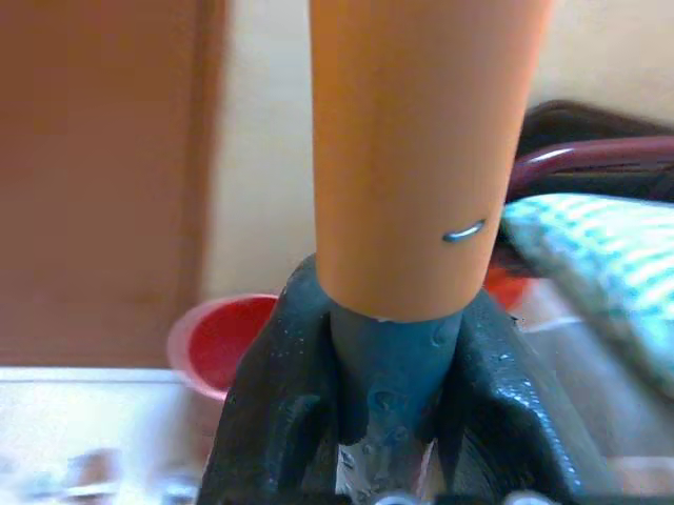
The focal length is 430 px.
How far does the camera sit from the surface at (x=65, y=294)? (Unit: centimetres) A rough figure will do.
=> 86 centimetres.
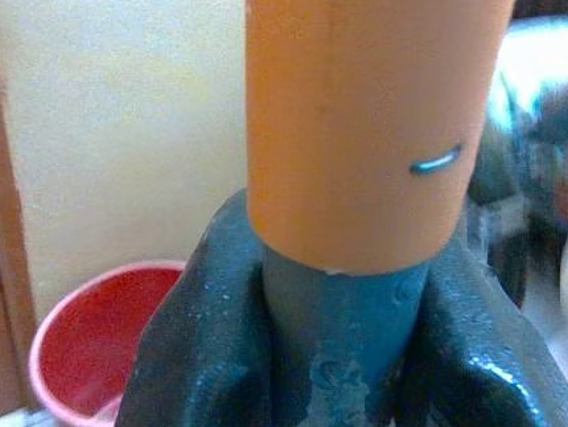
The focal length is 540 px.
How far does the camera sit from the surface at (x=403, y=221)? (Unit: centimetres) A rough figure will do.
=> 6 centimetres.
